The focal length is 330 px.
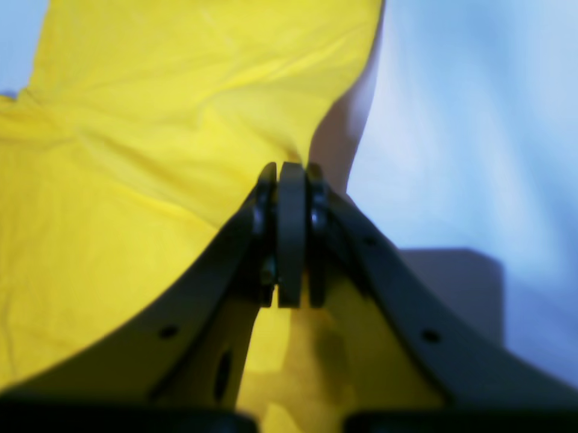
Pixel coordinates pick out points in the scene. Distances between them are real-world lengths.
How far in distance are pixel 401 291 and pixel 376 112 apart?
106mm

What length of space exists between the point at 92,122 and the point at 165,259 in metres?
0.100

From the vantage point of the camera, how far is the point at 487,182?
13.3cm

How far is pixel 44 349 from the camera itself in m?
0.207

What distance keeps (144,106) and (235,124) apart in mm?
67

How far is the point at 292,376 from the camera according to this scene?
15.2 cm

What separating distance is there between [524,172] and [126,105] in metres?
0.211

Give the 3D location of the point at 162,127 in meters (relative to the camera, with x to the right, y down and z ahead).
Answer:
(-0.072, -0.050, 0.189)

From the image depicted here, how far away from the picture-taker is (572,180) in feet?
0.403

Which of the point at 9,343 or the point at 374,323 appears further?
the point at 9,343

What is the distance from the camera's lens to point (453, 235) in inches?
5.30

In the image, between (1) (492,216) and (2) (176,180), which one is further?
(2) (176,180)

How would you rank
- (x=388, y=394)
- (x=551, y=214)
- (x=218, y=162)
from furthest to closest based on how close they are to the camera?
(x=218, y=162) → (x=551, y=214) → (x=388, y=394)

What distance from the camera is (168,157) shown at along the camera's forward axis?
0.184m

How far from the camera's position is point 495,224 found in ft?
0.426

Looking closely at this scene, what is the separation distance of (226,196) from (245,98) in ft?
0.166

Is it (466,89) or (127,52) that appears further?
(127,52)

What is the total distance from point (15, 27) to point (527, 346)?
36.9 cm

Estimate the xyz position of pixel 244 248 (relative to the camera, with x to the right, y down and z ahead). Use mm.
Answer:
(-11, 8, 82)

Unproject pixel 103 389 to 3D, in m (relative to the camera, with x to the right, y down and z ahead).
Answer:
(-0.026, 0.024, 0.046)

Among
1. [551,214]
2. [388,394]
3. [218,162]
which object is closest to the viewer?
[388,394]

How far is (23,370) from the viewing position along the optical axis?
8.36 inches

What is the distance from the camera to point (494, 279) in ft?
0.423
